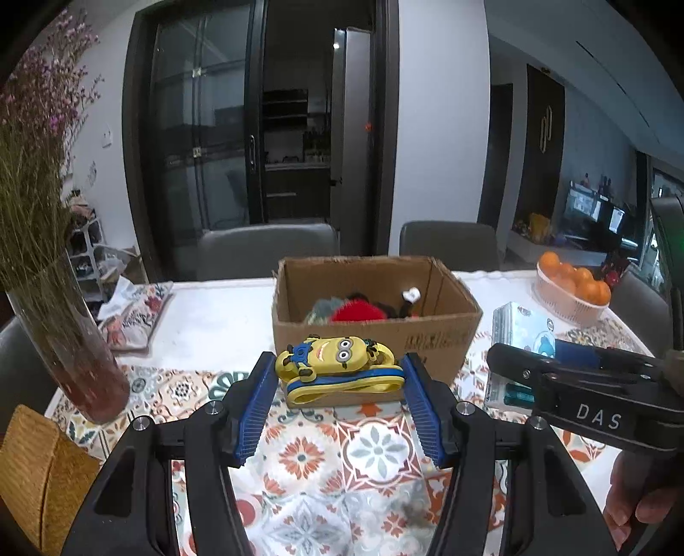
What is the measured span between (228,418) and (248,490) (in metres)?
0.247

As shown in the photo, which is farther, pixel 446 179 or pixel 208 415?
pixel 446 179

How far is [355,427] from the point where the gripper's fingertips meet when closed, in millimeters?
221

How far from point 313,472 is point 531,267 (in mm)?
2767

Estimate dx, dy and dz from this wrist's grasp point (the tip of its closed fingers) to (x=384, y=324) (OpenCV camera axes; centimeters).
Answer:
(4.4, -0.2, 12.1)

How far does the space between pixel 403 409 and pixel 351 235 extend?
1468mm

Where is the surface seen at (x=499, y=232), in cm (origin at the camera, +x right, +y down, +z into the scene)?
(185.9, -67.5, 257.4)

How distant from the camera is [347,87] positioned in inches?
47.07

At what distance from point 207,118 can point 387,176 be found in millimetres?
1051

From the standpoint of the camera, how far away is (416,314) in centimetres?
43.1

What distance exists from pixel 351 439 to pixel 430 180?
1.393 metres

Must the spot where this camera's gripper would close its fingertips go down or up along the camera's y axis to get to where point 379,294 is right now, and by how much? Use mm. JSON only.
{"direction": "up", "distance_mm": 30}

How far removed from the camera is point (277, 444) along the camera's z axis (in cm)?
27.6

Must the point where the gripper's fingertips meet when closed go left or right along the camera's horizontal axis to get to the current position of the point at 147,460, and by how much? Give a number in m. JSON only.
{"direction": "left", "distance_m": 0.050}

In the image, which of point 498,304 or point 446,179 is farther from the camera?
point 446,179

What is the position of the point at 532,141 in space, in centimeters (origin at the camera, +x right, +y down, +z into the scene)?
(198.3, -152.8, 180.6)

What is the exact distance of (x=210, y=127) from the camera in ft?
3.650

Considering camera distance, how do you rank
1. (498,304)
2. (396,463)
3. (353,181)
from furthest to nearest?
(353,181) → (498,304) → (396,463)

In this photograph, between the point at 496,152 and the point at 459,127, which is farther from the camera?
the point at 496,152

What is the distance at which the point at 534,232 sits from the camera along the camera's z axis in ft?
6.831

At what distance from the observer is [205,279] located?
61.3 centimetres

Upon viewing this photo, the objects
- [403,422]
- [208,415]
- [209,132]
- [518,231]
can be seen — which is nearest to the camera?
[208,415]

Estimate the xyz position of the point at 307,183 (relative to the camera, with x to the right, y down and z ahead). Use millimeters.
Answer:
(-385, -1317, 3032)

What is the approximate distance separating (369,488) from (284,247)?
54.2 centimetres

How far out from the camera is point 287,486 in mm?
229

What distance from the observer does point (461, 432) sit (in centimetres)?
6.2

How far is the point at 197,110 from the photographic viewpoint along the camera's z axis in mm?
1043
